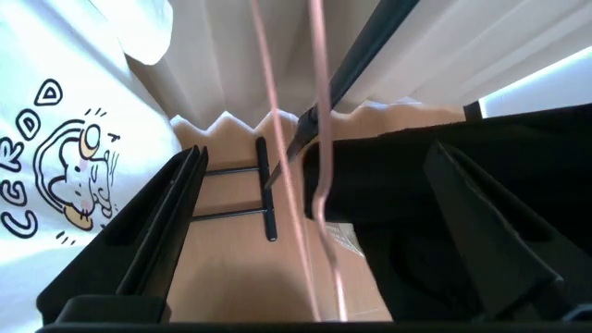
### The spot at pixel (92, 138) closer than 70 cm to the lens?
Yes.

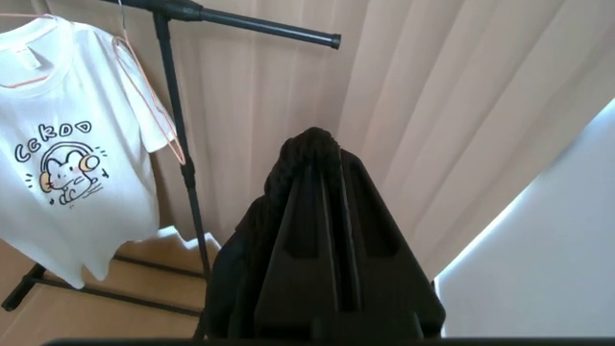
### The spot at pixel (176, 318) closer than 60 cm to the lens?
No.

